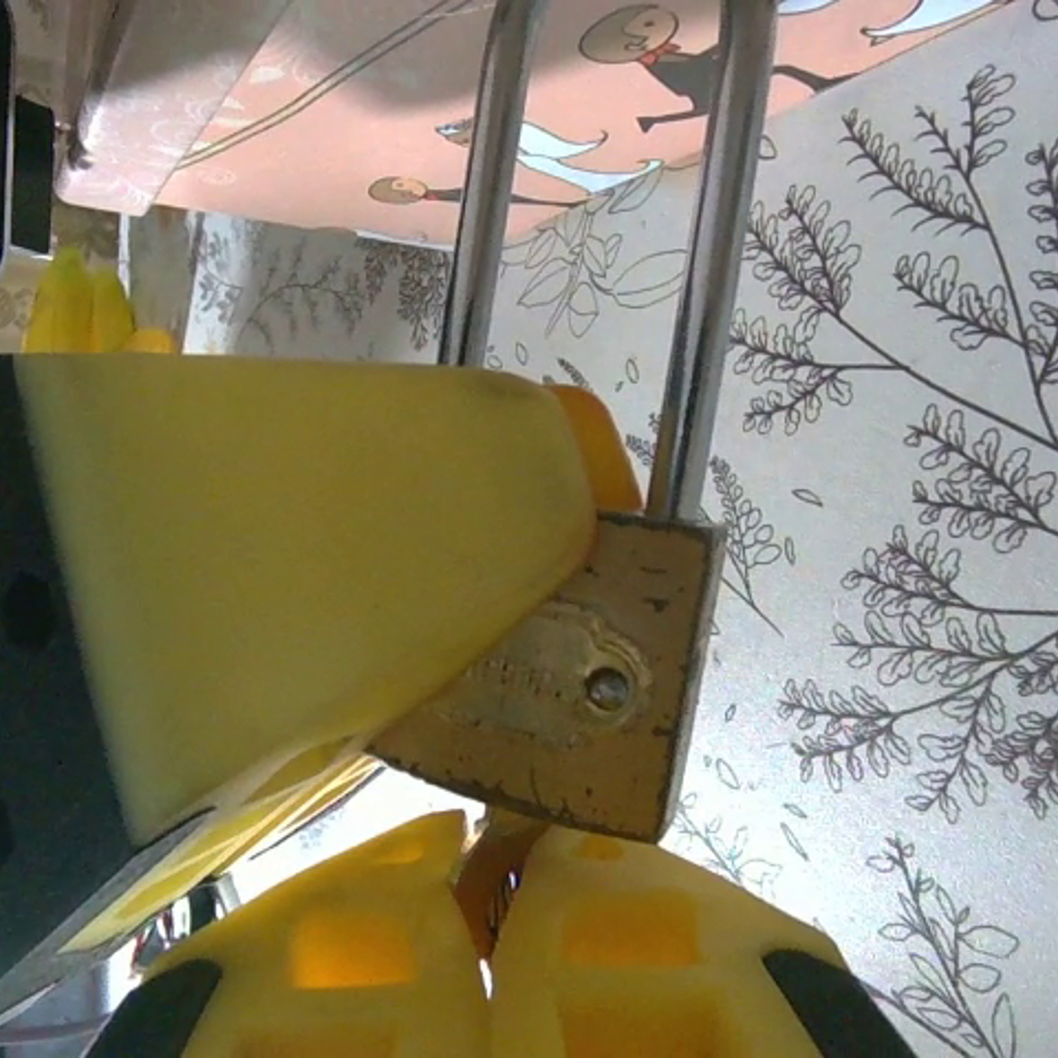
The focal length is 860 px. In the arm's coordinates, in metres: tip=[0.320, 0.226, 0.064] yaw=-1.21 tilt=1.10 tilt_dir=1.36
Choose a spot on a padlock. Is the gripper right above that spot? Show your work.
Padlock: at (580, 688)
Where the gripper would land: (489, 856)
Error right in the image ≈ 0.028 m
Error up in the image ≈ 0.021 m
Image right, in the arm's axes = (cos(yaw), sin(yaw)) = (cos(-1.21), sin(-1.21)) = (0.353, -0.936)
Image up, in the arm's axes = (-sin(yaw), cos(yaw)) = (0.936, 0.353)
Move = error right × image right + error up × image up = 0.028 × (0.353, -0.936) + 0.021 × (0.936, 0.353) = (0.030, -0.019) m
New position = tip + move = (0.320, 0.226) + (0.030, -0.019) = (0.350, 0.207) m
Distance to move = √(0.030² + (-0.019)²) = 0.036 m
Lined up (within 0.02 m)? 0.036 ≥ 0.02, so no
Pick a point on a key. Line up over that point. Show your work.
Key: at (486, 878)
Where the gripper would land: (489, 856)
Error right in the image ≈ 0.015 m
Error up in the image ≈ 0.004 m
Image right, in the arm's axes = (cos(yaw), sin(yaw)) = (cos(-1.21), sin(-1.21)) = (0.353, -0.936)
Image up, in the arm's axes = (-sin(yaw), cos(yaw)) = (0.936, 0.353)
Move = error right × image right + error up × image up = 0.015 × (0.353, -0.936) + 0.004 × (0.936, 0.353) = (0.009, -0.013) m
New position = tip + move = (0.320, 0.226) + (0.009, -0.013) = (0.329, 0.213) m
Distance to move = √(0.009² + (-0.013)²) = 0.016 m
Lined up to begin with (within 0.02 m)? 0.016 < 0.02, so yes
